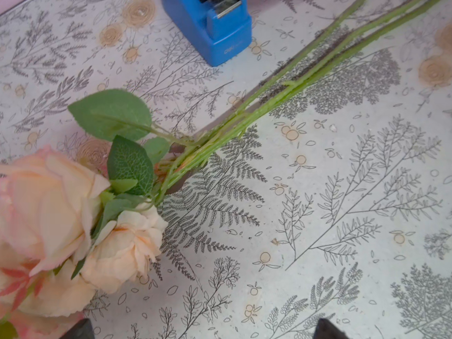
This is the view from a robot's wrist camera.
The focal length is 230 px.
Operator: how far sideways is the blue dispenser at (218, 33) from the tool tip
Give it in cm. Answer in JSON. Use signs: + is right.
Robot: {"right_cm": 1.0}
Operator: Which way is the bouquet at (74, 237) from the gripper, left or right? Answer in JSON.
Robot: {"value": "left"}
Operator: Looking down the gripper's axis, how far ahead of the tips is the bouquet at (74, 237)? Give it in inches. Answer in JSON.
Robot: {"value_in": 1.5}
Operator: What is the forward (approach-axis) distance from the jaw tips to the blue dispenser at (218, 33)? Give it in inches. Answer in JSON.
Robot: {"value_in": 7.3}
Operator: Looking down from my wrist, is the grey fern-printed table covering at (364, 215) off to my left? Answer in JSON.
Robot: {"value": false}
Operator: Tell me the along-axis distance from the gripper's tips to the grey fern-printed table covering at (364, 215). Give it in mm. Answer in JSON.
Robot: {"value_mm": 97}
